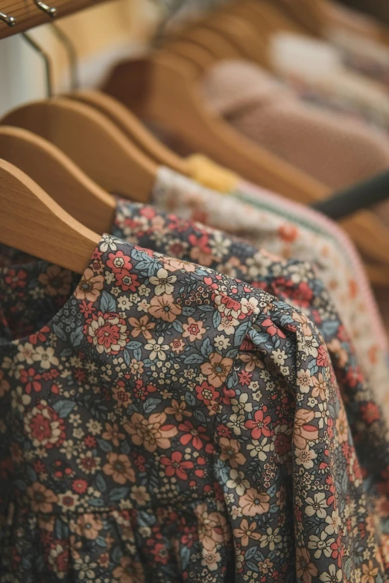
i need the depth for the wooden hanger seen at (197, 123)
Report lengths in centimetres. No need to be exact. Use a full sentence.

The distance from the camera to the wooden hanger seen at (197, 123) is 76 centimetres.

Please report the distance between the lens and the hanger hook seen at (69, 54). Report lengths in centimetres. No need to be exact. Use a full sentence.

The distance between the lens and the hanger hook seen at (69, 54) is 69 centimetres.

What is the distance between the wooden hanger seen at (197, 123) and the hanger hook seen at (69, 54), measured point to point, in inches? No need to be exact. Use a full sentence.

The direct distance between the wooden hanger seen at (197, 123) and the hanger hook seen at (69, 54) works out to 5 inches.

